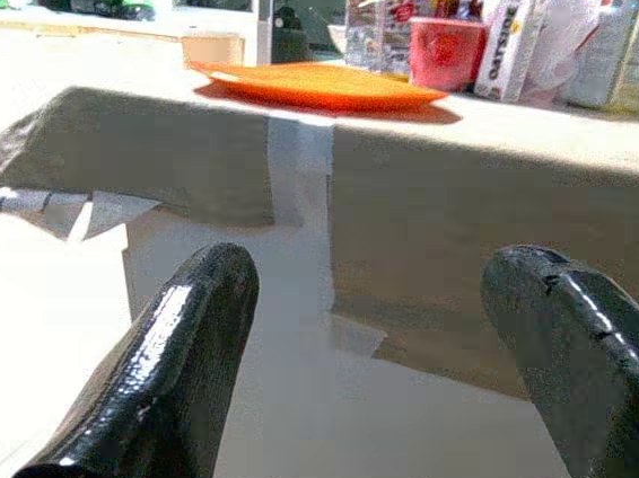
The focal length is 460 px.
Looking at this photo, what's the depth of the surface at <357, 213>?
309 millimetres
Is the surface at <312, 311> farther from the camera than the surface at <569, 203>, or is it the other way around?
the surface at <312, 311>
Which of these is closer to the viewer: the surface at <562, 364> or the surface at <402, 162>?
the surface at <562, 364>
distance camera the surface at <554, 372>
76 millimetres
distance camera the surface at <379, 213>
302 millimetres
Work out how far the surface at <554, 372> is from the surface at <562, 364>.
3 millimetres
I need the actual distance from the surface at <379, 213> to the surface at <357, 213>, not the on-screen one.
16 millimetres
